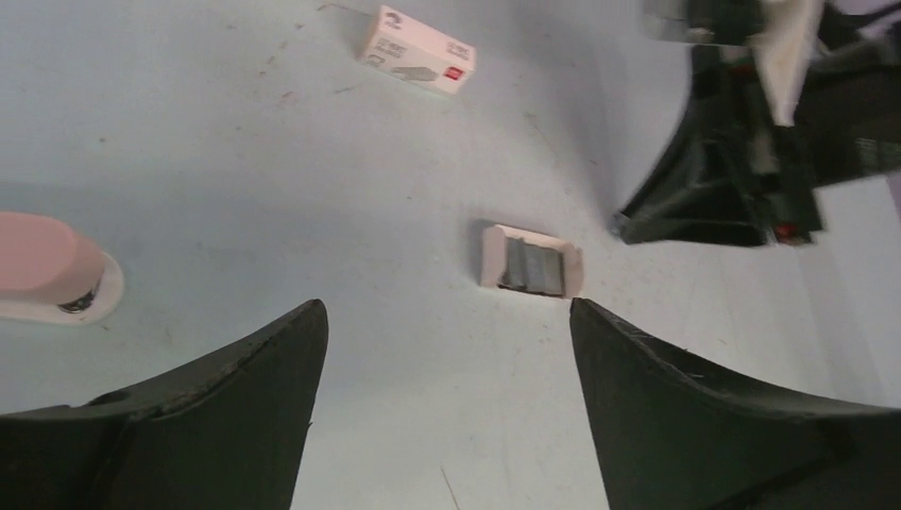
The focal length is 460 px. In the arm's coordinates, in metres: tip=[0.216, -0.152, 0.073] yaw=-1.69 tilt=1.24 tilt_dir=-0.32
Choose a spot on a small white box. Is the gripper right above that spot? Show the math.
Small white box: pixel (421, 55)
Going straight down, the gripper lands at: (374, 336)
Offset right in the picture ≈ 0.009 m
Offset up in the picture ≈ 0.138 m
Picture right, in the arm's axes = (cos(yaw), sin(yaw)) = (cos(-1.69), sin(-1.69)) = (-0.119, -0.993)
Picture up, in the arm's axes = (-sin(yaw), cos(yaw)) = (0.993, -0.119)
Move = offset right × picture right + offset up × picture up = 0.009 × (-0.119, -0.993) + 0.138 × (0.993, -0.119) = (0.136, -0.025) m
Target = tip + move = (0.216, -0.152) + (0.136, -0.025) = (0.352, -0.177) m
Distance to move = √(0.136² + (-0.025)²) = 0.138 m
Lined up (within 0.02 m)? 0.138 ≥ 0.02, so no
